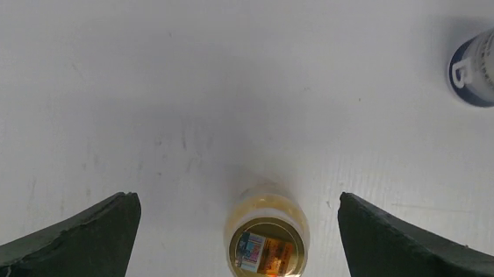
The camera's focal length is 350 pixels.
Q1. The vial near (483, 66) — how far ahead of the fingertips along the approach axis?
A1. 9.2 centimetres

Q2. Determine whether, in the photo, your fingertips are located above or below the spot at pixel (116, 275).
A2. above

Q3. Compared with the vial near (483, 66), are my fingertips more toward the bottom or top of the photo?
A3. bottom

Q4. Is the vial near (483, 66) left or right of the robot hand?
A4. right

